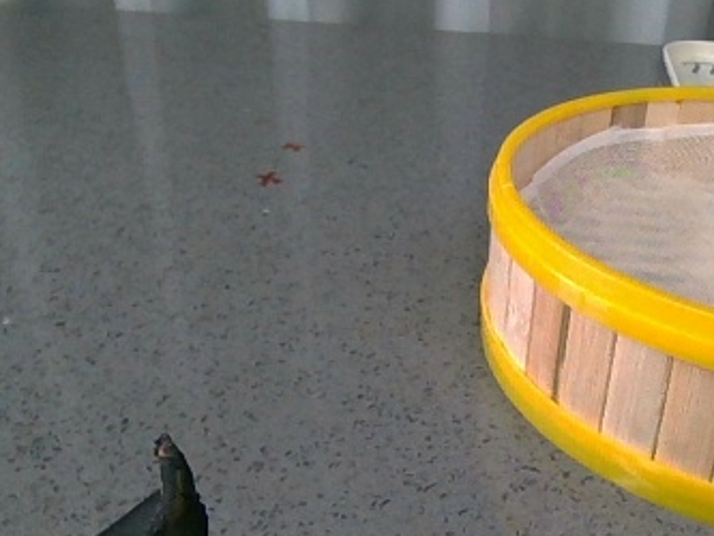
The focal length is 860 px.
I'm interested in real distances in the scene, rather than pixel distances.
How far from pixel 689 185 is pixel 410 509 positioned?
0.698 feet

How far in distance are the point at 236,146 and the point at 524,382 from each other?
28.5 cm

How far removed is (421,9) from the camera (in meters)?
0.751

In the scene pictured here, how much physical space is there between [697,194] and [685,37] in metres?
0.400

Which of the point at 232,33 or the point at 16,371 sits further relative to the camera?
the point at 232,33

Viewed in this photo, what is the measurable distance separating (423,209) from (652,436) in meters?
0.217

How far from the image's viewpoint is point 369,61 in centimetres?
68.6

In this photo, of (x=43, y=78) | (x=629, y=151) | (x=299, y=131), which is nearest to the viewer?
(x=629, y=151)

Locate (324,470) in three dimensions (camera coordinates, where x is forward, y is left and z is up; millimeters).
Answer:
(260, 9, -62)

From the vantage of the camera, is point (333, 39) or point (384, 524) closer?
point (384, 524)

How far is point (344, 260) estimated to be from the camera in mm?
382

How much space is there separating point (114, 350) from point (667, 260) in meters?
0.208

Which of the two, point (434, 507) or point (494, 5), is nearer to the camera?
point (434, 507)

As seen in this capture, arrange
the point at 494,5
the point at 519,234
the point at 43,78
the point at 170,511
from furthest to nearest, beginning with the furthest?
the point at 494,5, the point at 43,78, the point at 519,234, the point at 170,511

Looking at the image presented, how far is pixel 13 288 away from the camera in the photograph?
0.367 meters

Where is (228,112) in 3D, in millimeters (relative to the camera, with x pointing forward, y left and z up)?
(565, 79, 97)

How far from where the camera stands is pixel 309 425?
279mm

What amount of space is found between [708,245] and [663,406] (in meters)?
0.123

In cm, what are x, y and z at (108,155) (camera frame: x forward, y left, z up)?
(49.9, 13.5, 6.1)

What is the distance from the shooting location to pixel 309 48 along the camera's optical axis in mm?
716

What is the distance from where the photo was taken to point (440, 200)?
0.437 m

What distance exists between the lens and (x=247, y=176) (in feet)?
1.537

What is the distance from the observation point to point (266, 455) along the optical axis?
0.267m
